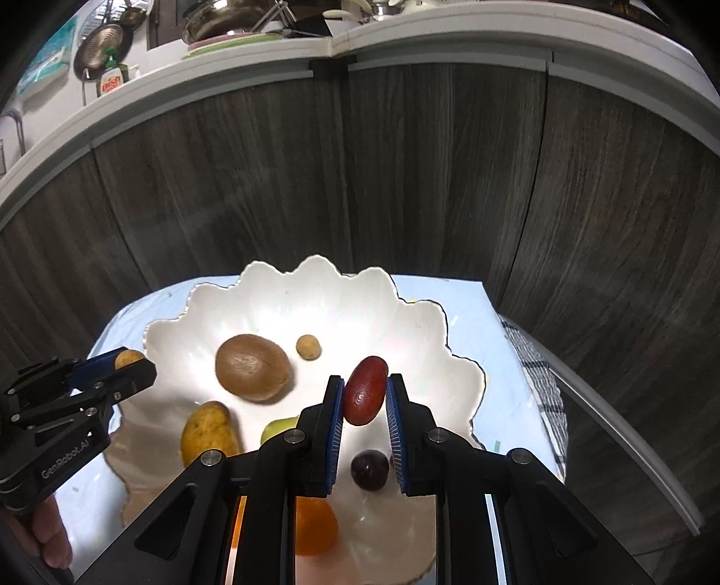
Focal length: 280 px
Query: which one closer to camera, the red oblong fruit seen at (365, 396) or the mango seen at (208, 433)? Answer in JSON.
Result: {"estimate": "red oblong fruit"}
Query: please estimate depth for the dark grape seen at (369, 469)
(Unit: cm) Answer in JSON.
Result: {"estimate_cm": 15.7}
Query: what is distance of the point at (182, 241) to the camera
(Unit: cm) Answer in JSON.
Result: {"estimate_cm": 40.2}
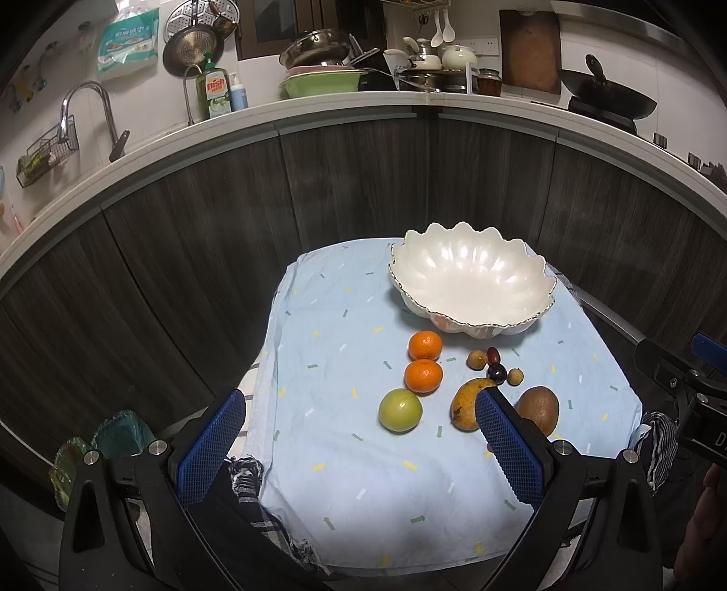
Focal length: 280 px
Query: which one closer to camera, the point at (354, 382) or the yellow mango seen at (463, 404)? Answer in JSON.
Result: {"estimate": "yellow mango seen at (463, 404)"}
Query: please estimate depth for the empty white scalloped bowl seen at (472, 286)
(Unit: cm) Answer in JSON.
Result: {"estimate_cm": 47.0}
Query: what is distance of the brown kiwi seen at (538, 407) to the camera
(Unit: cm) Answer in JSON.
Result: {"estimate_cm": 24.9}
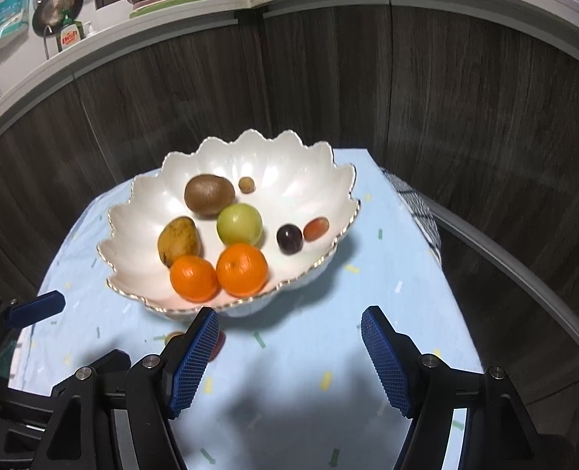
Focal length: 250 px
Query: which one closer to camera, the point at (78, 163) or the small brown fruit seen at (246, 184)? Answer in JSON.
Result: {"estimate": "small brown fruit seen at (246, 184)"}
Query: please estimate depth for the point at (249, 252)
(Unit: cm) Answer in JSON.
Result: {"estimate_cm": 21.3}
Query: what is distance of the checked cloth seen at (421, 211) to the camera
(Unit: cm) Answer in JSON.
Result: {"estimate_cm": 29.3}
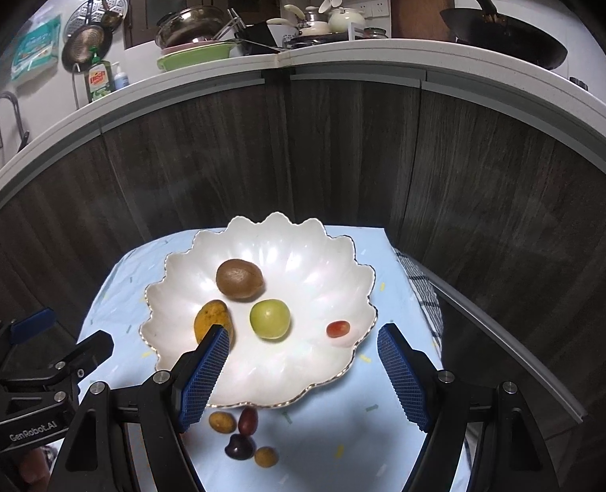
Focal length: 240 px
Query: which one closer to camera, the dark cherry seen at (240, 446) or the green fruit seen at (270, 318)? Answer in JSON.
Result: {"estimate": "dark cherry"}
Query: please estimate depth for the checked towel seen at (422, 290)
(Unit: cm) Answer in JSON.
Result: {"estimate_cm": 32.5}
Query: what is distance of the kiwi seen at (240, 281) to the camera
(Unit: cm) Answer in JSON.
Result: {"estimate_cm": 30.2}
